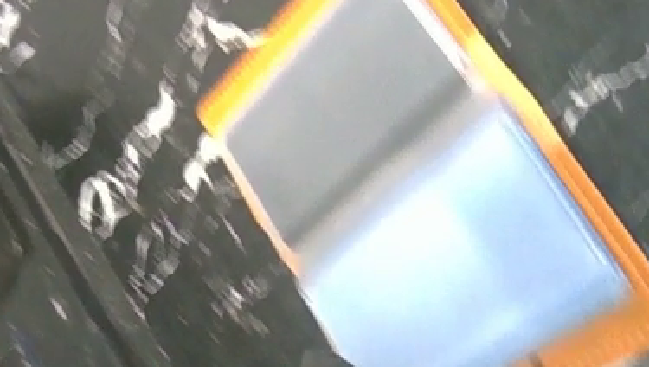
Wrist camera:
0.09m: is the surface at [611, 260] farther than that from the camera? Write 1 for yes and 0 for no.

1

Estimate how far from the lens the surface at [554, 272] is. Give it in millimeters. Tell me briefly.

From where the picture was taken, the surface at [554, 272] is about 216mm away.

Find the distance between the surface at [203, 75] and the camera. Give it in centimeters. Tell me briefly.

The camera is separated from the surface at [203, 75] by 31.7cm.

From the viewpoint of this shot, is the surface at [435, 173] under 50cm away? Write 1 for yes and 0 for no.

1

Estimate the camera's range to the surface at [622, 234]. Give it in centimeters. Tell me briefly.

The estimated depth of the surface at [622, 234] from the camera is 21.7cm.

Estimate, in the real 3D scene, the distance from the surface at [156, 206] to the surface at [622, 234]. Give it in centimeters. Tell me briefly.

The distance from the surface at [156, 206] to the surface at [622, 234] is 19.5cm.

